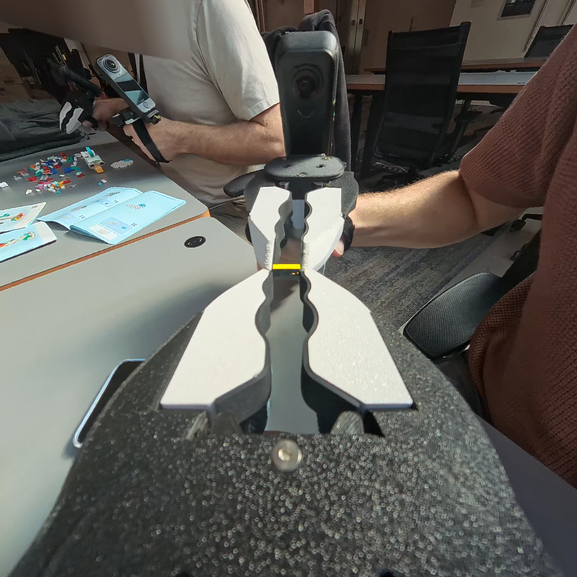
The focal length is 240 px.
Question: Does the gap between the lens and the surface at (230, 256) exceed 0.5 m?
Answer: nope

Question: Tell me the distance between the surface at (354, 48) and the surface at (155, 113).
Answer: 5.78 m

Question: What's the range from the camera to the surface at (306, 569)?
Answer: 0.04 m

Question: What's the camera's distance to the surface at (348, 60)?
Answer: 4.50 m

